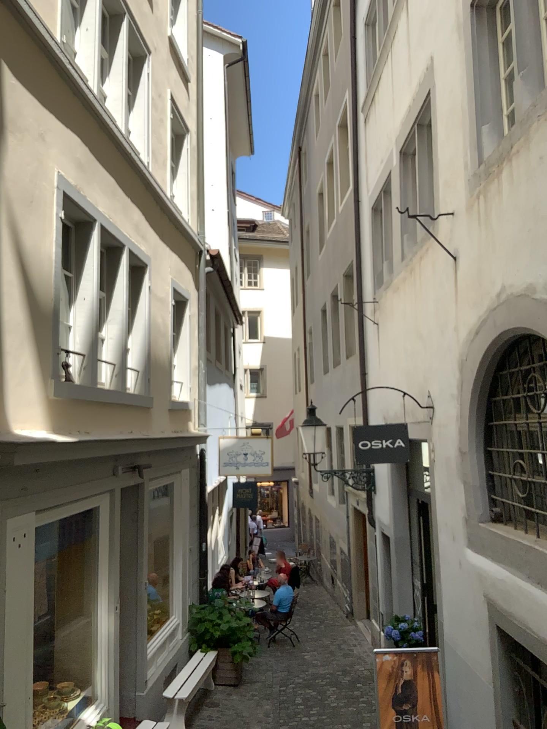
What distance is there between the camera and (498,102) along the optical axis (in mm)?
4402

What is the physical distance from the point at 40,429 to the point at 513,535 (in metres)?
3.49

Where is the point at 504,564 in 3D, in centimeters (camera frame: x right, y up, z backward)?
(170, -149, -453)

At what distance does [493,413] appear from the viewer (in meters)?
4.79

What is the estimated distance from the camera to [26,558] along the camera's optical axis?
4070 millimetres

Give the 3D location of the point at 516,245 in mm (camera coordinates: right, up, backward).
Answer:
(1617, 789, -4109)

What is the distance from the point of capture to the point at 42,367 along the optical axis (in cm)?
447

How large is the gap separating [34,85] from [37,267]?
5.09ft

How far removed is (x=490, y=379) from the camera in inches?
188

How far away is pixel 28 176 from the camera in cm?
440

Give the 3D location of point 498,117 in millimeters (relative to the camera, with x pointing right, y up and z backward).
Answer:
(1601, 1757, -4379)

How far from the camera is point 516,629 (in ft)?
14.7

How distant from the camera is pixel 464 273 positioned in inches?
195

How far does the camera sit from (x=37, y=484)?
434cm
